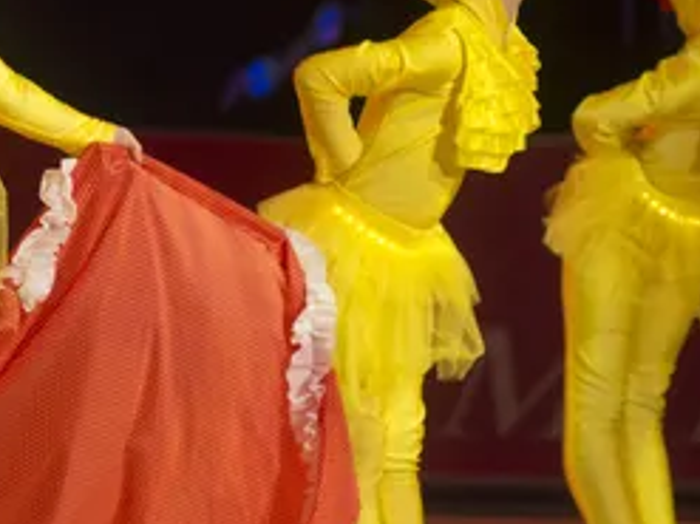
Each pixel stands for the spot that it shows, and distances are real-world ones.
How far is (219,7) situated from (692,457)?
340cm

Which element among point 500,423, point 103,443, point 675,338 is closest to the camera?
point 103,443

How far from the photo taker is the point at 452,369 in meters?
13.0

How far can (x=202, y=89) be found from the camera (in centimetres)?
2128

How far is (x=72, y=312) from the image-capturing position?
39.5ft

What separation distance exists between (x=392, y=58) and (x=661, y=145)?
2.05 metres

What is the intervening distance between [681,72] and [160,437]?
267 cm

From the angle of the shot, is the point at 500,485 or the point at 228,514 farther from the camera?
the point at 500,485

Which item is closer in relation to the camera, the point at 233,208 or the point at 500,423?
the point at 233,208

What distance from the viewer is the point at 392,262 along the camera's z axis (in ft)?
41.5

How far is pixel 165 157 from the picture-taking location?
18.9 meters

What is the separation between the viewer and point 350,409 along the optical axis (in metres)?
12.5

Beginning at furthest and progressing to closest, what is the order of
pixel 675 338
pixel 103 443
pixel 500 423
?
pixel 500 423 > pixel 675 338 > pixel 103 443

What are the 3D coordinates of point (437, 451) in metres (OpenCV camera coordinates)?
(0.25, 0.55, 18.88)

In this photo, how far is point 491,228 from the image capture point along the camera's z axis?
18.8 m

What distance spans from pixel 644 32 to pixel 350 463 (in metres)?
8.44

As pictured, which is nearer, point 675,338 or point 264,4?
point 675,338

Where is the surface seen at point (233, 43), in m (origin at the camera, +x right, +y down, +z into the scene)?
(-0.38, -0.71, 21.35)

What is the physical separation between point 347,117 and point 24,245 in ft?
3.11

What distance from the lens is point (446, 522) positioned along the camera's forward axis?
18.4m

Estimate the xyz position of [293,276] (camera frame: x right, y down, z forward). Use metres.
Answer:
(-0.11, 0.03, 12.30)

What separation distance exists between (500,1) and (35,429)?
5.18ft

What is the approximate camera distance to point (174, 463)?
12212 mm
